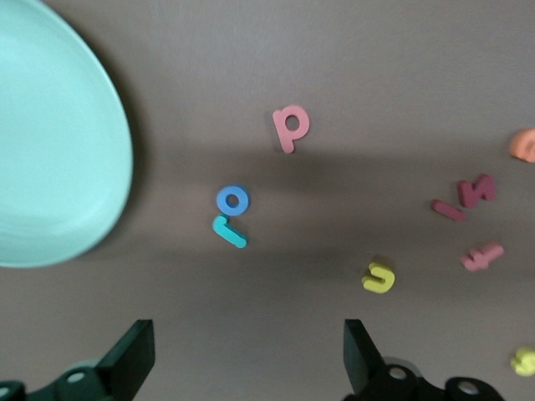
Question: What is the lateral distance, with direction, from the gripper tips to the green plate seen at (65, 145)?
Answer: 14.3 cm left

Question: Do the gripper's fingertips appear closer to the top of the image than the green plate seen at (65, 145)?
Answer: No

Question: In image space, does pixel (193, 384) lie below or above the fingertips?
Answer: Below

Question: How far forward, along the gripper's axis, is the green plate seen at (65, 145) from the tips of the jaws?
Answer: Roughly 8.6 cm

